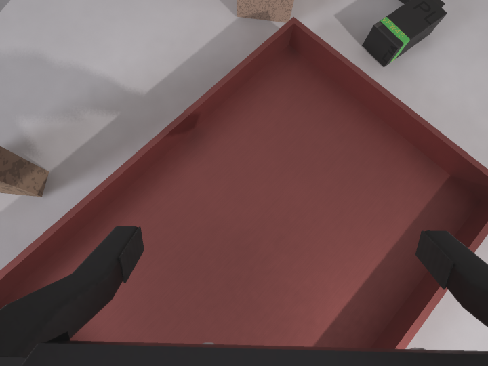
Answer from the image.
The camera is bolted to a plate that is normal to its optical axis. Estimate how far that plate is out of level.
Roughly 16 degrees

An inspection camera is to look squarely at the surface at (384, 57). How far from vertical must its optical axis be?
Roughly 90 degrees

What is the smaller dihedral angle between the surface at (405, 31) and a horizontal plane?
Roughly 0 degrees

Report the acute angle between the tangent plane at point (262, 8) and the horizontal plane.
Roughly 90 degrees

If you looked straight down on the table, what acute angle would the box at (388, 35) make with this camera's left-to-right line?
Roughly 38 degrees

